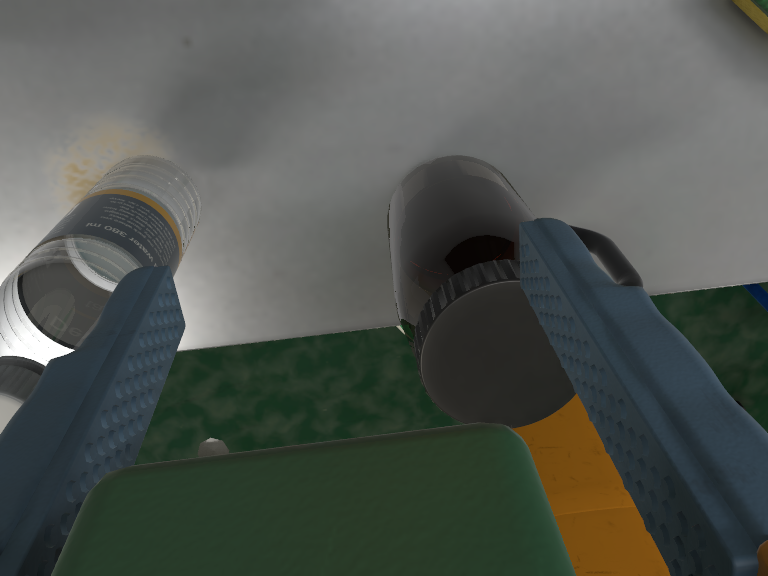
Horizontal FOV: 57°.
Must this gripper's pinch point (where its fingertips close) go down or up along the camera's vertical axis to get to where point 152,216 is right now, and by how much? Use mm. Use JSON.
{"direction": "up", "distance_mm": 30}

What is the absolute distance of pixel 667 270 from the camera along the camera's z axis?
43.9 cm

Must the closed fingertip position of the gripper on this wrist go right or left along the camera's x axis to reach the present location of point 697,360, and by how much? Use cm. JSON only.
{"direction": "right", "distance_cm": 5.6}

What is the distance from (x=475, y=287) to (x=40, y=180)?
264mm

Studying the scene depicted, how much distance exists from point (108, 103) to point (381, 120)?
145 millimetres

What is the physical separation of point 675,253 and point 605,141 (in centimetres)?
8.8

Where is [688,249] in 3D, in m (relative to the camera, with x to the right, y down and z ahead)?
(0.186, -0.023, 0.433)

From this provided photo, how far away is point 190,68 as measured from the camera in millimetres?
369

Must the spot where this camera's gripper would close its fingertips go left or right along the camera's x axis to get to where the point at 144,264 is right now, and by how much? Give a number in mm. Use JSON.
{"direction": "left", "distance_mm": 91}

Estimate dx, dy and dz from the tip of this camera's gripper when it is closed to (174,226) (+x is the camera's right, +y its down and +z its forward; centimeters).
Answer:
(-9.2, -2.6, 17.1)

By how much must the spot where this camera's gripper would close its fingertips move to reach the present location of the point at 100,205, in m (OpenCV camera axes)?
(-0.117, -0.033, 0.144)

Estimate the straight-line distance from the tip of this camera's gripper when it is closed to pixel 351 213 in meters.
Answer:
0.24

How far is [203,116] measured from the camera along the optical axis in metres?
0.38

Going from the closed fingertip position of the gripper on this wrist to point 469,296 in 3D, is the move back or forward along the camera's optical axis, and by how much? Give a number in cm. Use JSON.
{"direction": "forward", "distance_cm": 9.4}

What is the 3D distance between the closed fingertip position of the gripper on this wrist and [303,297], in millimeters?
268

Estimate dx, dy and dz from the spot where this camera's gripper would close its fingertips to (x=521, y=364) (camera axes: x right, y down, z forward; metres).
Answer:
(0.062, 0.033, 0.109)

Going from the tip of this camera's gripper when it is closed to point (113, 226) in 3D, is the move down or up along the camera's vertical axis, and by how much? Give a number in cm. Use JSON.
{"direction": "up", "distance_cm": 2.3}

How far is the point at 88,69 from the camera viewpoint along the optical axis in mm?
366

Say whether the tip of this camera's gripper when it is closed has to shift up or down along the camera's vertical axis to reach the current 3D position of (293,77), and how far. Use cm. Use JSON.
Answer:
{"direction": "up", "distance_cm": 10.8}

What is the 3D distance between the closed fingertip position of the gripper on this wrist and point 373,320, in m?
0.28
